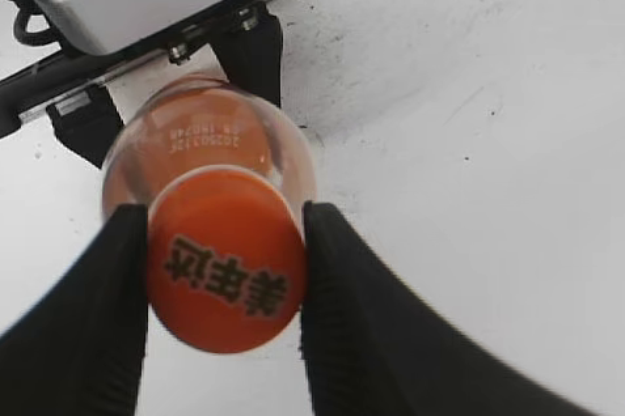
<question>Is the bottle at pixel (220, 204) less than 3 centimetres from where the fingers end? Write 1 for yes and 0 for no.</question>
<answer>1</answer>
